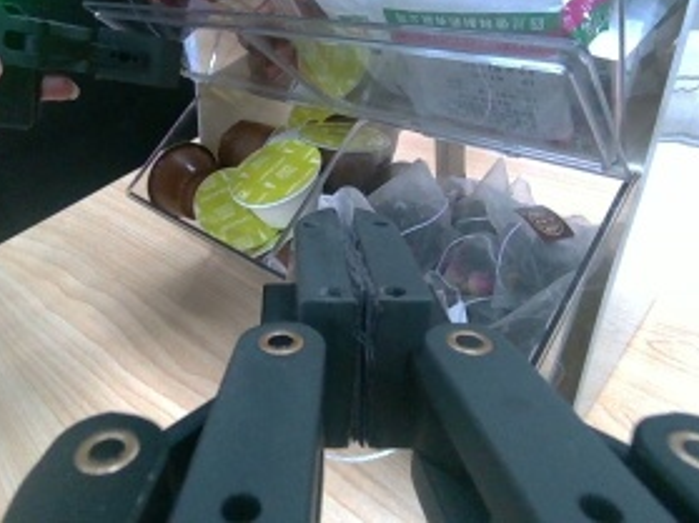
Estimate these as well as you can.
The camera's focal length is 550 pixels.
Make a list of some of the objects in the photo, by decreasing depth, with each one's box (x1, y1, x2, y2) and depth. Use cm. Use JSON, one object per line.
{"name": "brown coffee capsule", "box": [218, 120, 276, 168], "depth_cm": 35.8}
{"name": "brown coffee capsule", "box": [148, 143, 218, 218], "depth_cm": 34.6}
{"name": "clear plastic organizer", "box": [130, 85, 636, 378], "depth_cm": 22.0}

